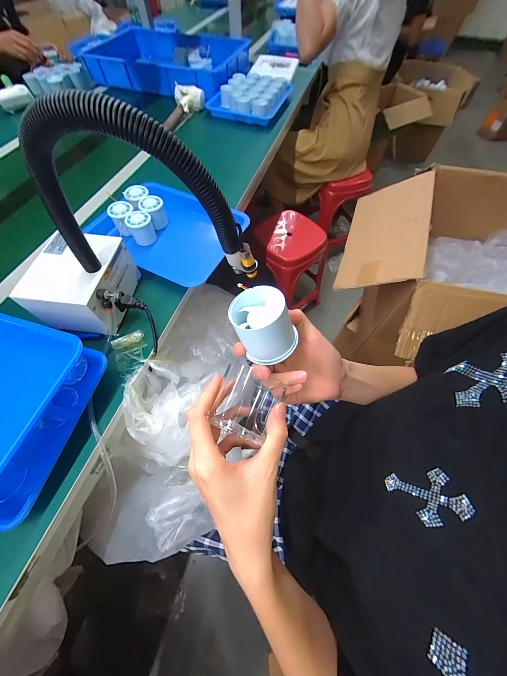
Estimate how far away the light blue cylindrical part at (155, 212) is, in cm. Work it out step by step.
Opposite edges: (143, 197), (166, 226)
Real size ≈ 9.1 cm
Apparent size = sqrt((166 - 143)^2 + (226 - 197)^2) = 37 px
Focal length ≈ 240 px
Depth = focal length * real size / apparent size = 240 * 9.1 / 37 = 59.0 cm
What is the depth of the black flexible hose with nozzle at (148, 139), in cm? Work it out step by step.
Opposite edges: (26, 111), (254, 275)
Real size ≈ 35.3 cm
Apparent size = sqrt((254 - 26)^2 + (275 - 111)^2) = 281 px
Depth = focal length * real size / apparent size = 240 * 35.3 / 281 = 30.1 cm
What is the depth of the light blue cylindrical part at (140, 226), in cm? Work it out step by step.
Opposite edges: (134, 210), (145, 246)
Real size ≈ 8.9 cm
Apparent size = sqrt((145 - 134)^2 + (246 - 210)^2) = 38 px
Depth = focal length * real size / apparent size = 240 * 8.9 / 38 = 56.2 cm
